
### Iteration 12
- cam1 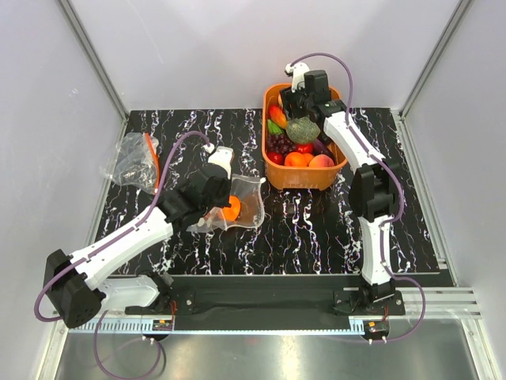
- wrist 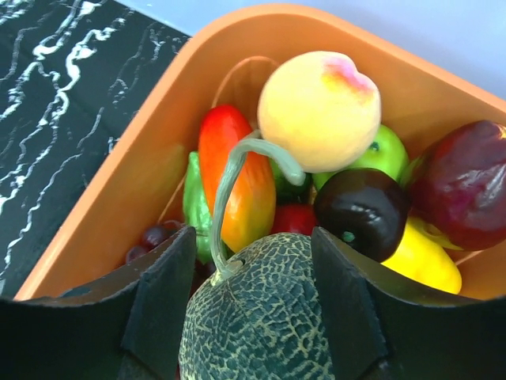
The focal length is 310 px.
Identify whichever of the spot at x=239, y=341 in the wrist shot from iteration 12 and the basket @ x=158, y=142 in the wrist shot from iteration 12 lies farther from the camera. The basket @ x=158, y=142 in the wrist shot from iteration 12, by depth.
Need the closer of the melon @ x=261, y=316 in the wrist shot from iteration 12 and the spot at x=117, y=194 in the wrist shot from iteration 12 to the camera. the melon @ x=261, y=316 in the wrist shot from iteration 12

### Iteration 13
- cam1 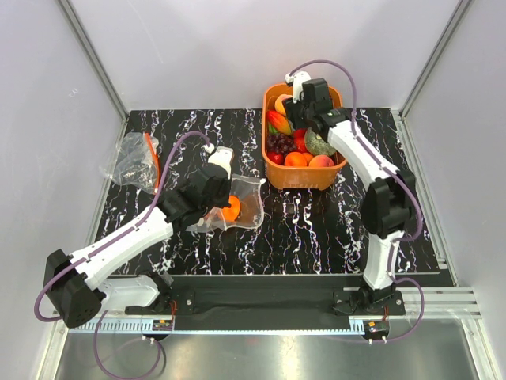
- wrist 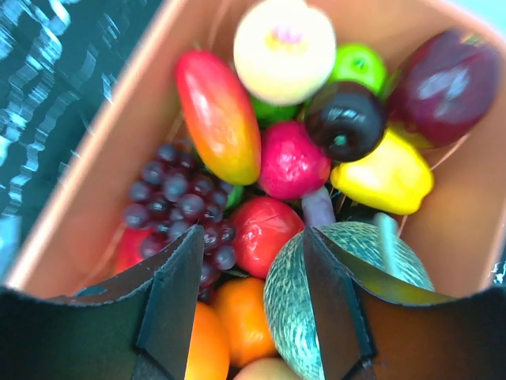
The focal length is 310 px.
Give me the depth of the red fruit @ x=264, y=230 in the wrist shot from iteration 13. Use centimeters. About 27.4 centimeters.
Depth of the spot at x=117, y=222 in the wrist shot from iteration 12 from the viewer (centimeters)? 20.4 centimeters or so.

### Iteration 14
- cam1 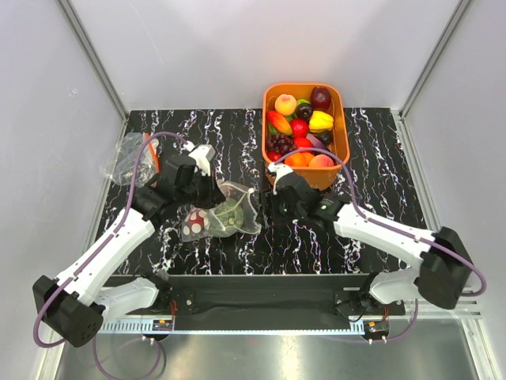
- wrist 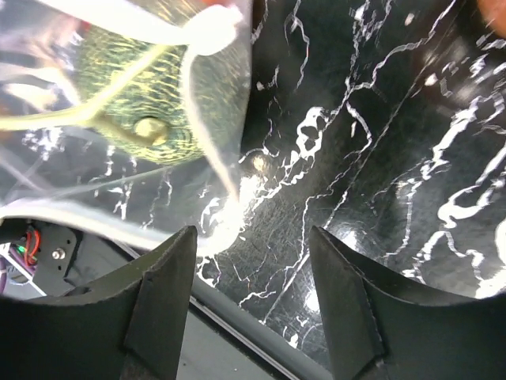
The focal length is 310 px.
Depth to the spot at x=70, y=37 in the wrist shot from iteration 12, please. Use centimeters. I'd say 36.8 centimeters.
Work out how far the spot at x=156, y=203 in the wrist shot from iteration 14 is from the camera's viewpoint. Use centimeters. The spot at x=156, y=203 in the wrist shot from iteration 14 sits about 33.1 centimeters away.
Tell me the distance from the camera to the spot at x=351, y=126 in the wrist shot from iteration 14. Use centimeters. Roughly 25.4 centimeters.
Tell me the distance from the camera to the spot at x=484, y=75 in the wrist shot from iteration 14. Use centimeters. Roughly 21.9 centimeters.
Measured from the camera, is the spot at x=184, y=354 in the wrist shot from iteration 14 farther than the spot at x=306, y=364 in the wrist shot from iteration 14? yes
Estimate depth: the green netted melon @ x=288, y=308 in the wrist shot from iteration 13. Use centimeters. About 19.6 centimeters.
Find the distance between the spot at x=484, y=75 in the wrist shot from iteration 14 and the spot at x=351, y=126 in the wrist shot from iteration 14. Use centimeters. roughly 9.6 centimeters
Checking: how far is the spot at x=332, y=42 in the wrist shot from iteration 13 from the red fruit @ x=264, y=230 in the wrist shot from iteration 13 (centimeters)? About 15.7 centimeters.
